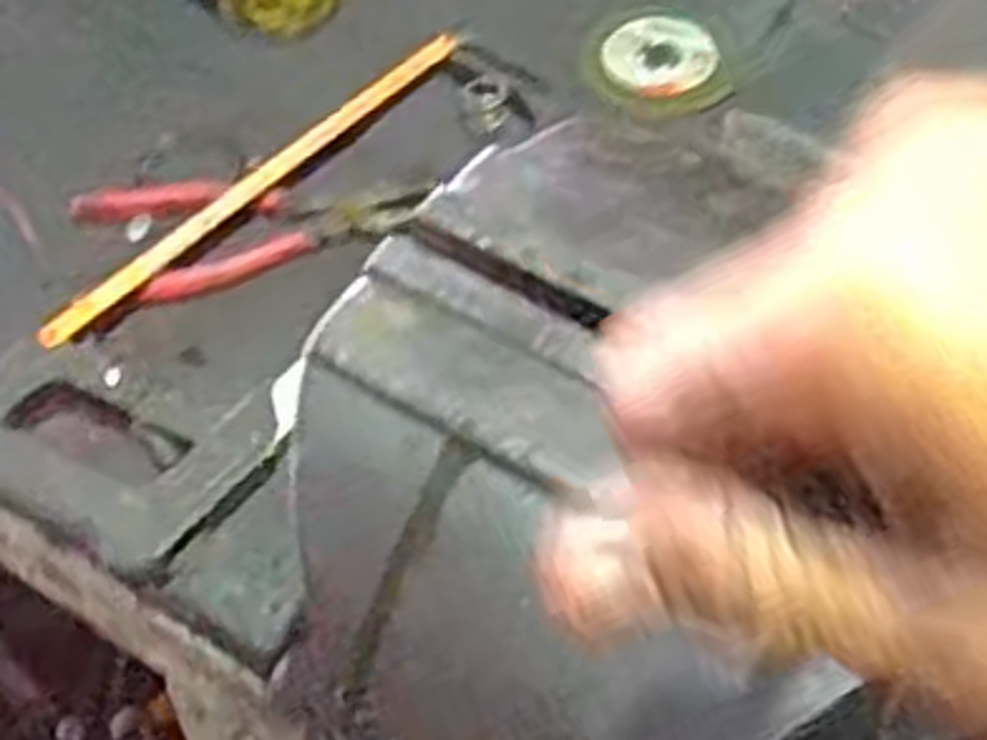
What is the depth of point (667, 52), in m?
0.947
